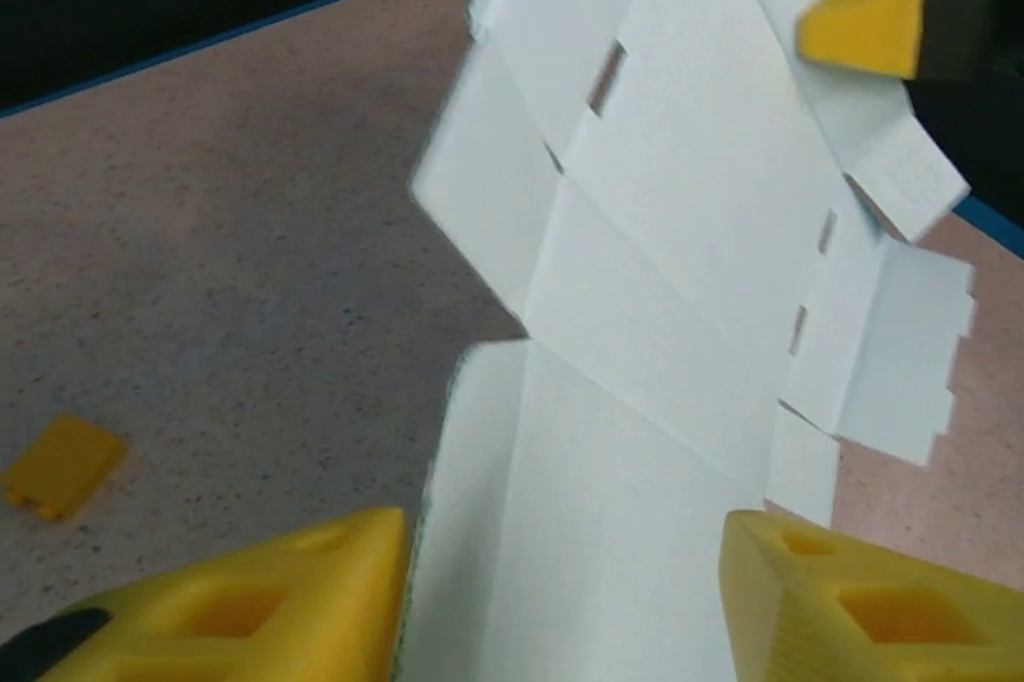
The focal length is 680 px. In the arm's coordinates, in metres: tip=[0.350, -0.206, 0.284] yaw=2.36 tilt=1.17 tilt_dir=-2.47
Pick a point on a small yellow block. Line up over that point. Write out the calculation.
Small yellow block: pixel (66, 462)
Going straight down, the gripper lands: below the picture
Gap right in the picture ≈ -0.175 m
Gap up in the picture ≈ 0.101 m
Picture right, in the arm's axes = (cos(yaw), sin(yaw)) = (cos(2.36), sin(2.36)) = (-0.710, 0.704)
Picture up, in the arm's axes = (-sin(yaw), cos(yaw)) = (-0.704, -0.710)
Move = gap right * picture right + gap up * picture up = -0.175 * (-0.710, 0.704) + 0.101 * (-0.704, -0.710) = (0.053, -0.195) m
New position = tip + move = (0.350, -0.206) + (0.053, -0.195) = (0.403, -0.401) m
Length of the move = sqrt(0.053^2 + (-0.195)^2) = 0.202 m
Lined up before the move (within 0.02 m)? 0.202 >= 0.02, so no
